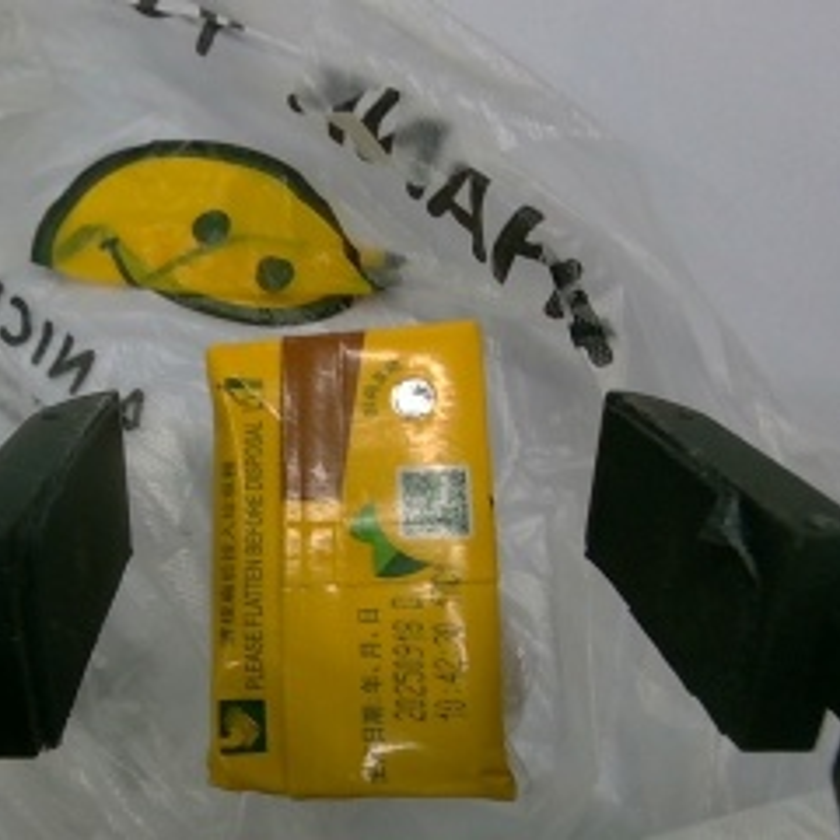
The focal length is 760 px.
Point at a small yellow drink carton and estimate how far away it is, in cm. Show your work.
Pixel: (358, 593)
Opposite edges: (360, 334), (364, 796)
Size in the image = √((364 − 360)² + (796 − 334)²) = 462 px
Real size ≈ 6.3 cm
Depth = focal length × real size ÷ size in the image = 760 × 6.3 ÷ 462 = 10.4 cm
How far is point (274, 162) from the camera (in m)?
0.24
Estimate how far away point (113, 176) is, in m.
0.24
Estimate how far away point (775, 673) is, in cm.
7.2
